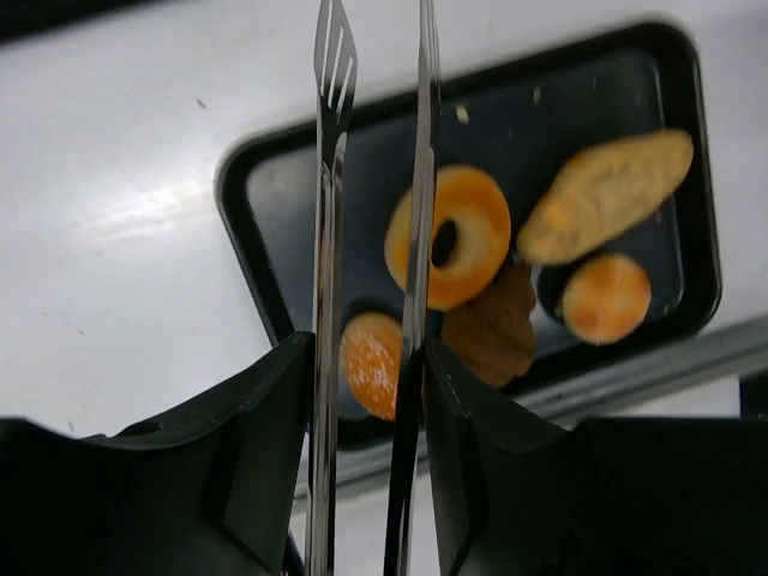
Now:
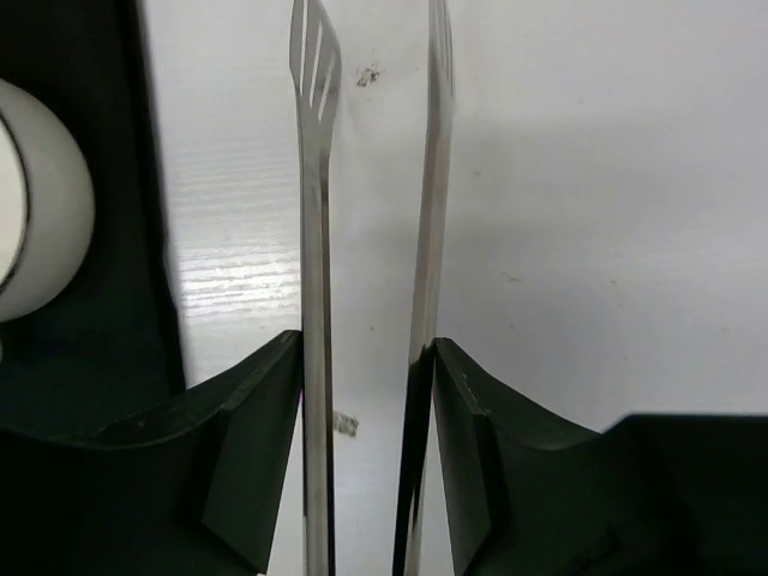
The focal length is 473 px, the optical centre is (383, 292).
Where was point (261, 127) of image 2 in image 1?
out of view
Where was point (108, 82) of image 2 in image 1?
out of view
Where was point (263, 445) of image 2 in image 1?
on the gripper
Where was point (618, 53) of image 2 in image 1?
out of view
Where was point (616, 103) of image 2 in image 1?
out of view
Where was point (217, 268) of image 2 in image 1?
out of view
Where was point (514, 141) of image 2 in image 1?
out of view
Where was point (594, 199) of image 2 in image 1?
out of view
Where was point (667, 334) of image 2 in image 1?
out of view
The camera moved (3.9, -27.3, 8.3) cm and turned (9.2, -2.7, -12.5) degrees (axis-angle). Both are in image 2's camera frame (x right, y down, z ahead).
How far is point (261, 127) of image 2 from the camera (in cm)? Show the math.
In image 1: out of view, so can't triangulate
Depth ≈ 22.2 cm
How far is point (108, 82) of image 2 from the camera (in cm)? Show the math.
In image 1: out of view, so can't triangulate
Depth ≈ 20.7 cm
